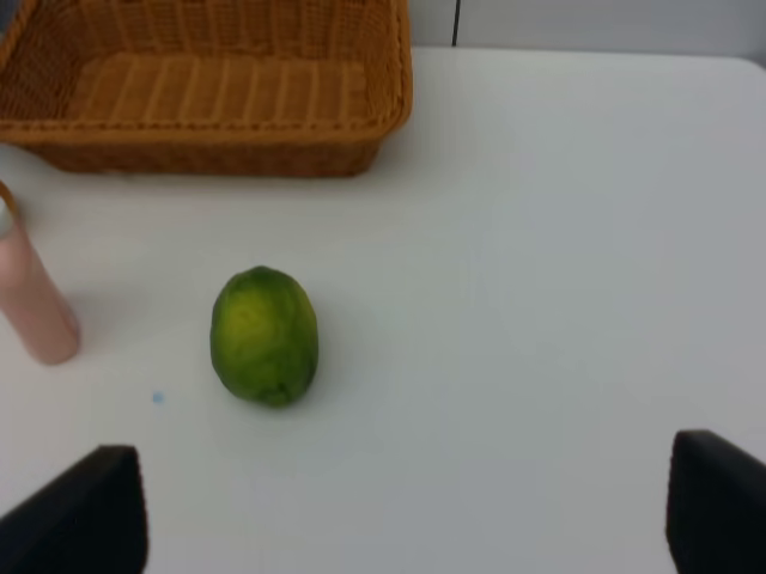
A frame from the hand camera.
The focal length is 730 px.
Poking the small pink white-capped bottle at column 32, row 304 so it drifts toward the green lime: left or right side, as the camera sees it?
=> left
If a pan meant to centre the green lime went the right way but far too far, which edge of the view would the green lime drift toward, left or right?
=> right
